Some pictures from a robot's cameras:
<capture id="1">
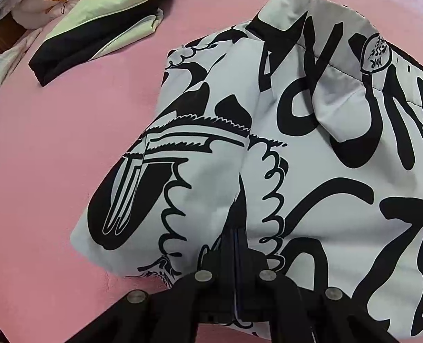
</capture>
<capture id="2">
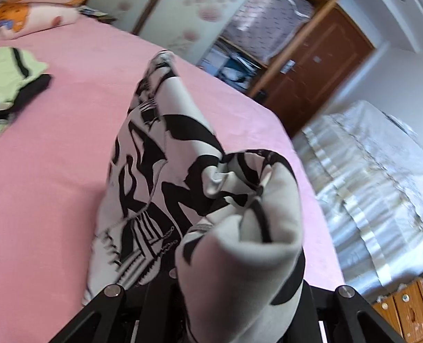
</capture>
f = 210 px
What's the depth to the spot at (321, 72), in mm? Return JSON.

{"answer_mm": 2639}

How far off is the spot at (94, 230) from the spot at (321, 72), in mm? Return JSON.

{"answer_mm": 3394}

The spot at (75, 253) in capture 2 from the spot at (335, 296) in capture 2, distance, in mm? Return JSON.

{"answer_mm": 281}

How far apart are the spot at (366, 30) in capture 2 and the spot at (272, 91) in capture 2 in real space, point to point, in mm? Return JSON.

{"answer_mm": 2003}

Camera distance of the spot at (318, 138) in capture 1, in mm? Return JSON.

{"answer_mm": 147}

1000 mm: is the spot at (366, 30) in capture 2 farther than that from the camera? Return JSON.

{"answer": true}

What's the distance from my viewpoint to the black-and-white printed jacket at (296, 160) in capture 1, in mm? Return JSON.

{"answer_mm": 142}

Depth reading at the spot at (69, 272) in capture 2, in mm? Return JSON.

{"answer_mm": 194}

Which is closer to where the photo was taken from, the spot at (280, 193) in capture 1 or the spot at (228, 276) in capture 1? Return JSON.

{"answer": "spot at (228, 276) in capture 1"}

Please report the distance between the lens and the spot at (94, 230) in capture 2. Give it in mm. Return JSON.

{"answer_mm": 255}

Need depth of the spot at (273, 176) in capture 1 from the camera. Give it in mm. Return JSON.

{"answer_mm": 139}

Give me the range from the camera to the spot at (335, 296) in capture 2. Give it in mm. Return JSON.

{"answer_mm": 61}

